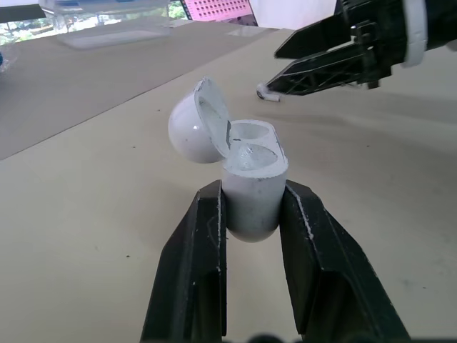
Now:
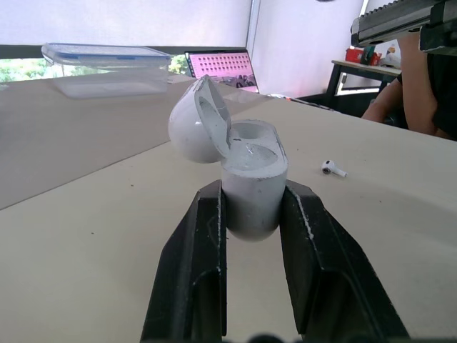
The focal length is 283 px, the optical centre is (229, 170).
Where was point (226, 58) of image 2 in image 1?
[223, 0]
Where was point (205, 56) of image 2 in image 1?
[201, 0]
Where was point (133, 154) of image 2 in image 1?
[151, 87]
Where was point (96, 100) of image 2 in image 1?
[102, 49]
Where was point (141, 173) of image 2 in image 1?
[163, 100]
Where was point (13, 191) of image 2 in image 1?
[53, 123]
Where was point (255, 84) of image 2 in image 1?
[255, 23]
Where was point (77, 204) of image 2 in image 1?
[111, 127]
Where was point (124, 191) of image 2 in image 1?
[151, 115]
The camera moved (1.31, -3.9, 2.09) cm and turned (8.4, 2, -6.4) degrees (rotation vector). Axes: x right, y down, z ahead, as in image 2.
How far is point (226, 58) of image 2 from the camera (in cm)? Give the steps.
In image 1: (223, 0)
Lens distortion: small
Corrected for the turn = (223, 0) rotated by (-8.4, -2, 6.4) degrees = (229, 52)
Shift in y = 52 - 58 = -6 px, too small to triangulate
Estimated depth: about 107.2 cm
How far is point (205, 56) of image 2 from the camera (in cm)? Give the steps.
In image 1: (201, 0)
Lens distortion: small
Corrected for the turn = (201, 0) rotated by (-8.4, -2, 6.4) degrees = (209, 49)
Shift in y = 49 - 56 = -7 px, too small to triangulate
Estimated depth: about 99.7 cm
